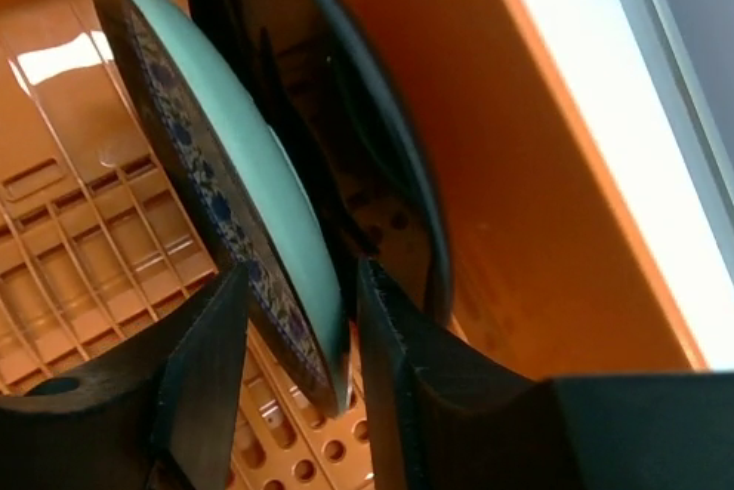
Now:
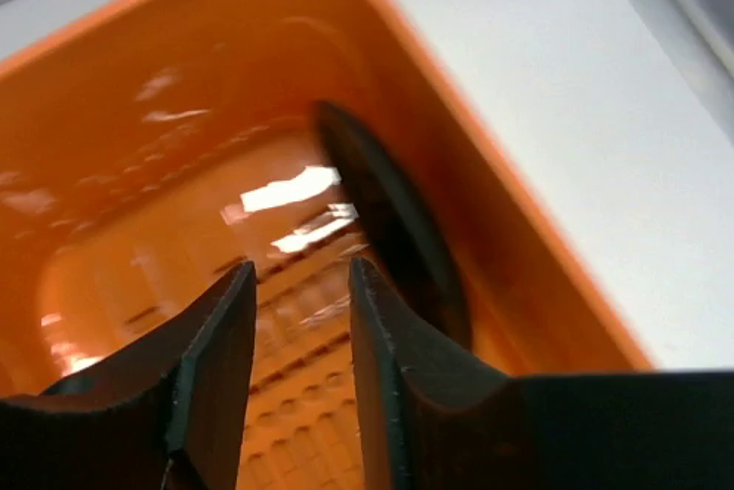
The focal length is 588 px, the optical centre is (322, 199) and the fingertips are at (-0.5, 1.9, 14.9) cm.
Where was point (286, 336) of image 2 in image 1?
[125, 275]
